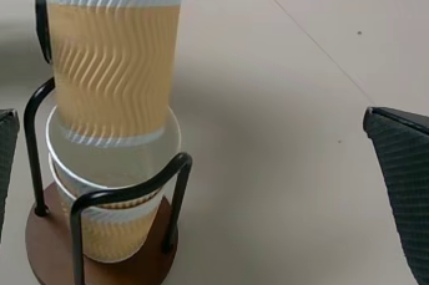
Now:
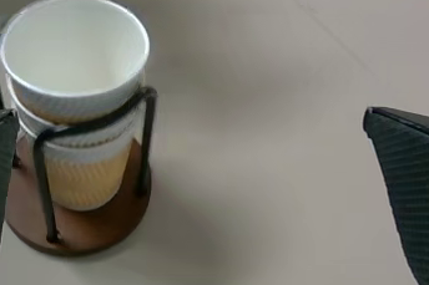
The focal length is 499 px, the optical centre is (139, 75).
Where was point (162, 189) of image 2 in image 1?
[188, 244]
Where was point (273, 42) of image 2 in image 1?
[298, 95]
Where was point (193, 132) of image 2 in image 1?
[219, 186]
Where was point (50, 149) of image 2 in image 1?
[85, 210]
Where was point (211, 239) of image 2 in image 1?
out of view
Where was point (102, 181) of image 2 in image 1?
[132, 238]
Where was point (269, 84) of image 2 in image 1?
[294, 138]
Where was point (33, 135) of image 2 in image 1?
[70, 195]
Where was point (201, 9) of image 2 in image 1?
[226, 59]
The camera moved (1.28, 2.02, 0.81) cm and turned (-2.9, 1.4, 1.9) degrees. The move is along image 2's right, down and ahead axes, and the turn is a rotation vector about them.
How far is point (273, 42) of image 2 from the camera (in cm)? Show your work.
Same point in image 1: (298, 95)
Lens distortion: small
Without the rotation = (298, 95) rotated by (2.9, -1.4, -1.9) degrees = (285, 65)
Parallax in y = 65 - 42 = 23 px
Pixels from centre = 65 - 75 = -10 px
Depth = (focal length * move down - pixels from centre * move ahead) / parallax = (499 * 2.02 - (-10) * 0.81) / 23 = (1007.98 - (-8.1)) / 23 = 1016.08 / 23 = 44.2 cm
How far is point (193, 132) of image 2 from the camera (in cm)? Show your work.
Same point in image 1: (219, 186)
Lens distortion: small
Without the rotation = (219, 186) rotated by (2.9, -1.4, -1.9) degrees = (209, 157)
Parallax in y = 157 - 132 = 25 px
Pixels from centre = 157 - 75 = 82 px
Depth = (focal length * move down - pixels from centre * move ahead) / parallax = (499 * 2.02 - 82 * 0.81) / 25 = (1007.98 - 66.42) / 25 = 941.56 / 25 = 37.7 cm
